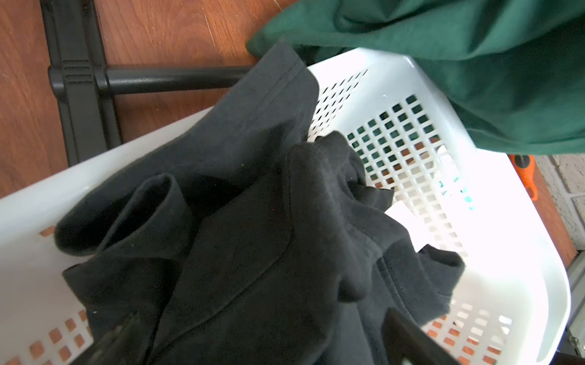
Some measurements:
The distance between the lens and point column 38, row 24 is 186 mm.
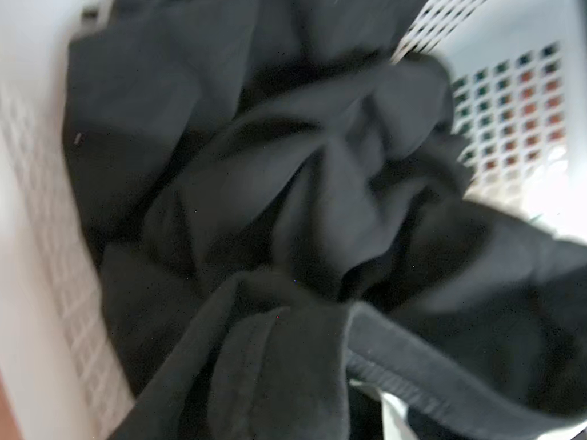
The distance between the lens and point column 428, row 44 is 299 mm.
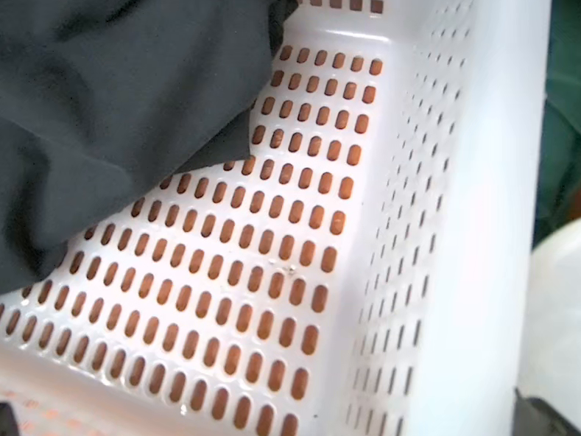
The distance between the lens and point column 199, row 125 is 203 mm.
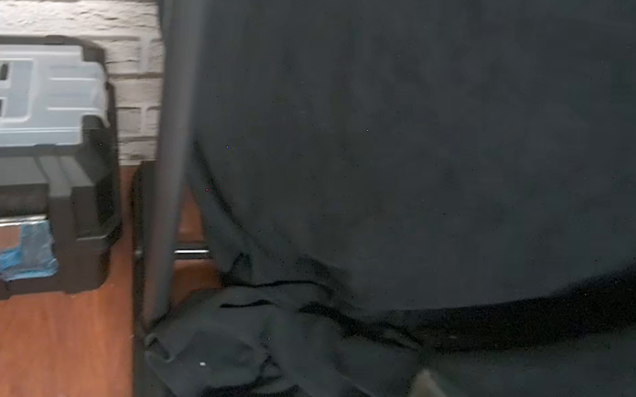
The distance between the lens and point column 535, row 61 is 215 mm.
